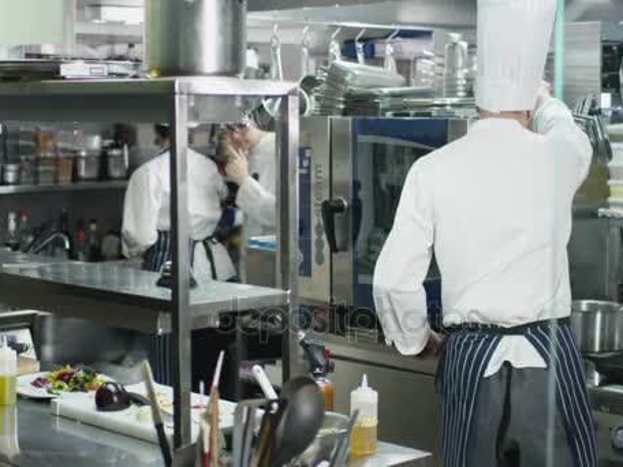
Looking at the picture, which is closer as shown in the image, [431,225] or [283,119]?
[283,119]

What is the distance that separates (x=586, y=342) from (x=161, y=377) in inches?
92.4

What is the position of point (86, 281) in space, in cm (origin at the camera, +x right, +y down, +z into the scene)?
(-42, 9, 215)

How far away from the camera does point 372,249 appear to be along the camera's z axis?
3379 millimetres

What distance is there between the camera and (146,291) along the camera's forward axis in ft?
6.59

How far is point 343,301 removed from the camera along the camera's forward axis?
3.48 metres

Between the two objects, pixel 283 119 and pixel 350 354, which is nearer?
pixel 283 119

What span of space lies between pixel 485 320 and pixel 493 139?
393mm

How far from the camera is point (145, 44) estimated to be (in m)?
1.98

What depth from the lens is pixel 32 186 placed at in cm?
544

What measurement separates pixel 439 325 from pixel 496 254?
818 millimetres

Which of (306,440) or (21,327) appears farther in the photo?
(21,327)

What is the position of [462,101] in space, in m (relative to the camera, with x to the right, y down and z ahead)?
(0.43, -0.38, 3.25)

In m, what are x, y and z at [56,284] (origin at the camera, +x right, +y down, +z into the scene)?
(-0.48, 0.10, 2.15)

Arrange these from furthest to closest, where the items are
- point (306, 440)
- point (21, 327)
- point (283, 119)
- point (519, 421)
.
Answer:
point (21, 327) > point (519, 421) > point (283, 119) > point (306, 440)

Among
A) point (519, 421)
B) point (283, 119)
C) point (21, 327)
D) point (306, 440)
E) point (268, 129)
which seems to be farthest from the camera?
point (268, 129)

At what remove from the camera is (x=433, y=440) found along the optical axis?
3.22 meters

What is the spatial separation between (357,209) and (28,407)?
1.25 metres

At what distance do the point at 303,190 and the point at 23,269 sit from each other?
1.34 meters

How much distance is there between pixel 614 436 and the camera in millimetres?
2752

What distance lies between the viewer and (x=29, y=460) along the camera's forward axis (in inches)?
84.7

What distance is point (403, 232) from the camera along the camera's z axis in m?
2.46

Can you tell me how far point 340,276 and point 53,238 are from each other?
7.65 feet
